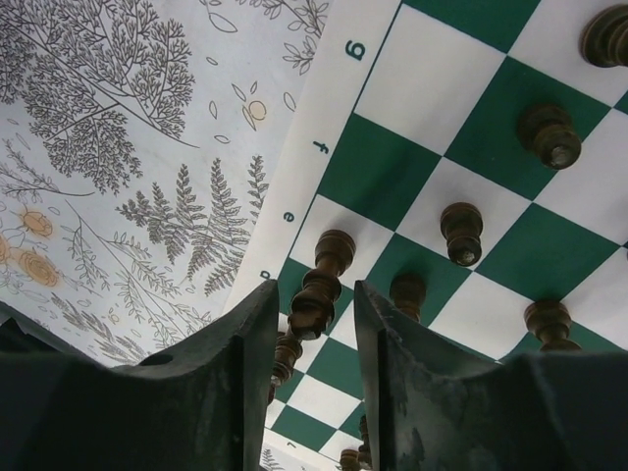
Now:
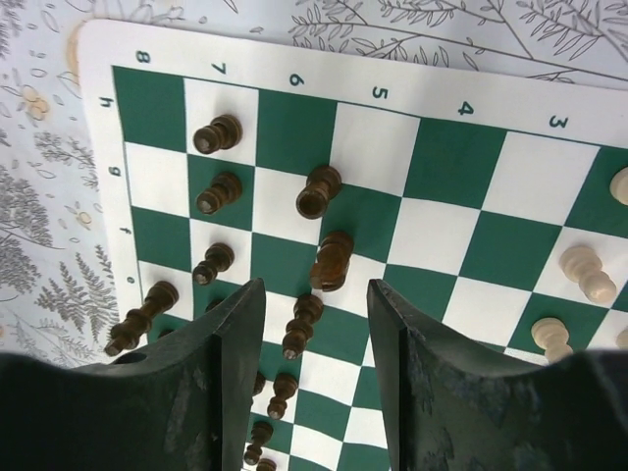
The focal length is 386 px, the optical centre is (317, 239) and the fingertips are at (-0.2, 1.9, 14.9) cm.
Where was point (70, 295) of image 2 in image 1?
[176, 213]
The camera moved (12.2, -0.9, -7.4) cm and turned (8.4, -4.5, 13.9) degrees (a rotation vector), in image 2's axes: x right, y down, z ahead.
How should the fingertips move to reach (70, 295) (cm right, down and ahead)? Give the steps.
Match in image 1: (176, 213)
Lens distortion: small
Without the rotation = (176, 213) rotated by (-8.4, 4.5, -13.9) degrees = (213, 300)
Shift in x = 213 - 70 = 143 px
Pixels from centre = 213 - 317 = -104 px
Depth = (focal length × move right - pixels from centre × move ahead) / shift = (386 × 12.2 - (-104) × (-7.4)) / 143 = (4709.2 - 769.6) / 143 = 3939.6 / 143 = 27.5 cm
Right of the camera ≈ -17.9 cm
Down from the camera ≈ 4.1 cm
Offset = (right, down, depth) - fingertips = (-17.9, 4.1, 27.5) - (-0.2, 1.9, 14.9) = (-17.7, 2.2, 12.6) cm
Between the fingers? no
